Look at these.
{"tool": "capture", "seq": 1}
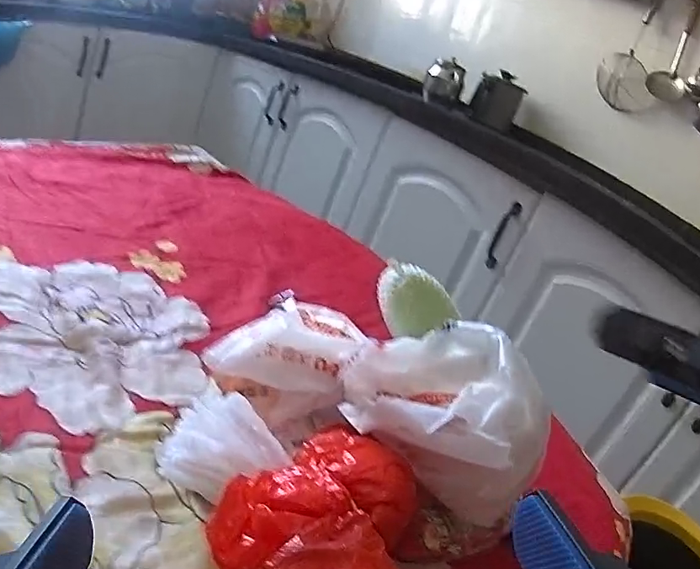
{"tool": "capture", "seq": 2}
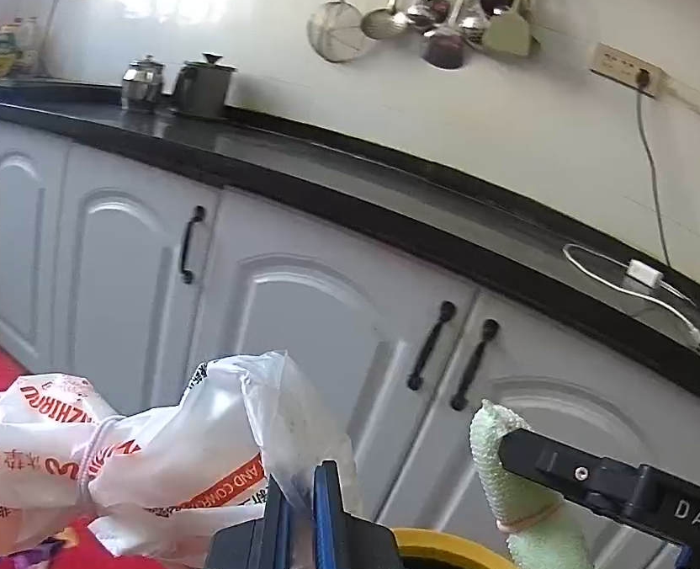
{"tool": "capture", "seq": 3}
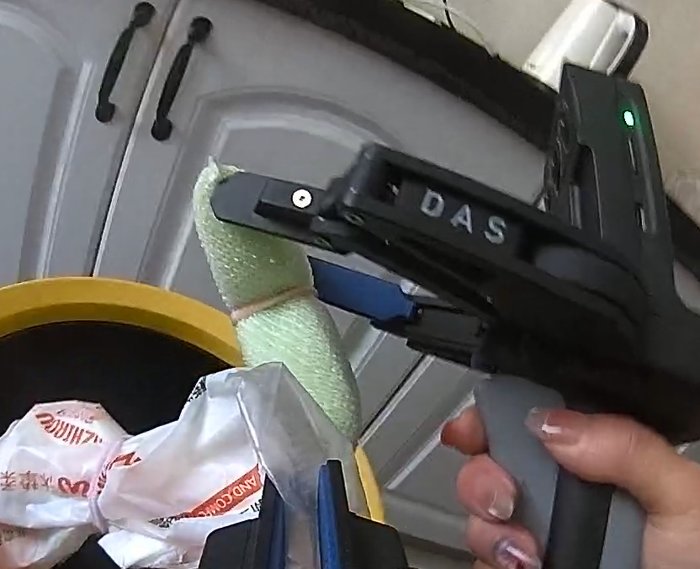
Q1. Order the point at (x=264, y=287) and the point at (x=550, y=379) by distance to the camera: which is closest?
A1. The point at (x=550, y=379) is nearer.

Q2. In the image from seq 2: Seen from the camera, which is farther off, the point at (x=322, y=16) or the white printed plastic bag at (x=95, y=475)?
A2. The point at (x=322, y=16) is more distant.

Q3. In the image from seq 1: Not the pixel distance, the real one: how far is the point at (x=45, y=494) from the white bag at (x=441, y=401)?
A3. ~16.5 centimeters

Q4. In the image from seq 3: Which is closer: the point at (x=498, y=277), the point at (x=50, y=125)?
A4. The point at (x=498, y=277) is closer to the camera.

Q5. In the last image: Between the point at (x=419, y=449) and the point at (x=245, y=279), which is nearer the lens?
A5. The point at (x=245, y=279), I think.

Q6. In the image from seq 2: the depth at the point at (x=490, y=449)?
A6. I'd say 20.9 centimeters.

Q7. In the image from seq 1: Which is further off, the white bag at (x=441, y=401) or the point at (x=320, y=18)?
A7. The point at (x=320, y=18).

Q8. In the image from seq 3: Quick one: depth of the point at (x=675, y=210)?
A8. Maybe 47.8 centimeters.

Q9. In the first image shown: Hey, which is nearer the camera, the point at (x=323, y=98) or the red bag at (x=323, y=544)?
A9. The red bag at (x=323, y=544) is in front.

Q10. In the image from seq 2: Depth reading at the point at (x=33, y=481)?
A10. Somewhere near 13.4 centimeters.

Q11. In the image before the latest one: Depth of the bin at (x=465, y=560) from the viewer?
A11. The camera is 43.7 centimeters from the bin at (x=465, y=560).

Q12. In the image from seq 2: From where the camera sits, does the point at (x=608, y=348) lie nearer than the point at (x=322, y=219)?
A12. Yes

